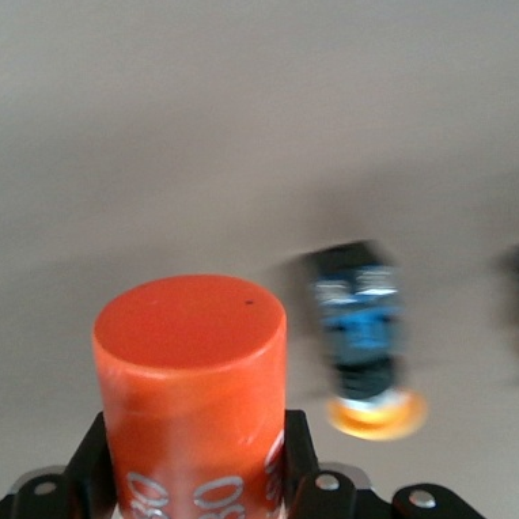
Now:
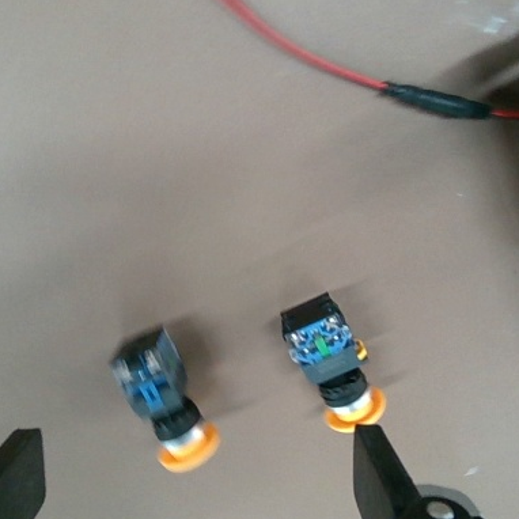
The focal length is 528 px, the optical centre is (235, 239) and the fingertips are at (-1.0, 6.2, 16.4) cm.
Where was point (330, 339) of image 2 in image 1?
out of view
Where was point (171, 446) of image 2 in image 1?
[361, 405]
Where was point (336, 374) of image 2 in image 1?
out of view
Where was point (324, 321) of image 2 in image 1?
out of view
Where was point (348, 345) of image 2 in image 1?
out of view
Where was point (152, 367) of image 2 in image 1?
[372, 293]
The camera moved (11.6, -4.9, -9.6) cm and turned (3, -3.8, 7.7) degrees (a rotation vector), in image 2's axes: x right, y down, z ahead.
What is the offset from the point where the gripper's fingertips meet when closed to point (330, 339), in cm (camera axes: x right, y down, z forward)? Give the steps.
In image 1: out of view, so can't triangulate
Estimated depth ≈ 29.8 cm
Right of the camera = (x − centre x) × depth ÷ focal length = (330 − 235) × 29.8 ÷ 528 = 5.4 cm
Down from the camera = (y − centre y) × depth ÷ focal length = (339 − 239) × 29.8 ÷ 528 = 5.6 cm
From the fingertips = (right, down, depth) − fingertips = (5.4, 5.6, 29.8) − (-1.0, 6.2, 16.4) = (6.4, -0.6, 13.4) cm
Between the fingers? no
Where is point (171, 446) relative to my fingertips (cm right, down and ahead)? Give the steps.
In image 1: (361, 405)
Lens distortion: small
Corrected for the turn = (361, 405) rotated by (-3, 3.8, -7.7) degrees = (425, 418)
Disparity in x = 425 − 171 = 254 px
Pixels from centre = 425 − 235 = 190 px
Depth = (focal length × move right − pixels from centre × move ahead) ÷ disparity = (528 × 11.6 − 190 × (-9.6)) ÷ 254 = (6124.8 − (-1824)) ÷ 254 = 7948.8 ÷ 254 = 31.3 cm
Right of the camera = (x − centre x) × depth ÷ focal length = (171 − 235) × 31.3 ÷ 528 = -3.8 cm
Down from the camera = (y − centre y) × depth ÷ focal length = (446 − 239) × 31.3 ÷ 528 = 12.3 cm
From the fingertips = (right, down, depth) − fingertips = (-3.8, 12.3, 31.3) − (-1.0, 6.2, 16.4) = (-2.8, 6.1, 14.9) cm
Between the fingers? no
